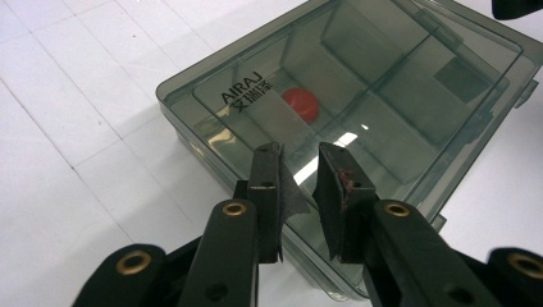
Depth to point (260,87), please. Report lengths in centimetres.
15.1
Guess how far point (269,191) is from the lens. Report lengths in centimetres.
7.8
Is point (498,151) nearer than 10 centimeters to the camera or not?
No
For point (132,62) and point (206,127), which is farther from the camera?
point (132,62)
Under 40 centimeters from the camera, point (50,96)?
Yes
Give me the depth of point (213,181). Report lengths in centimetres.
17.1
